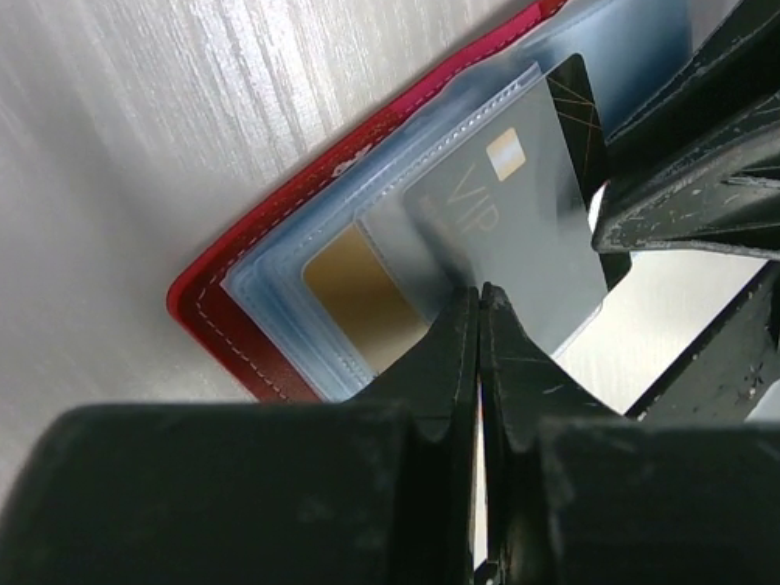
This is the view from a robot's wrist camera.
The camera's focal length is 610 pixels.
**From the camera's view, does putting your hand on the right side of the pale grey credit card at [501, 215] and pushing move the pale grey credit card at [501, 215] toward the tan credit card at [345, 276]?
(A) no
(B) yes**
(B) yes

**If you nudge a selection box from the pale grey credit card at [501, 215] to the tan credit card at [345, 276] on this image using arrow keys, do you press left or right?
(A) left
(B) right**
(A) left

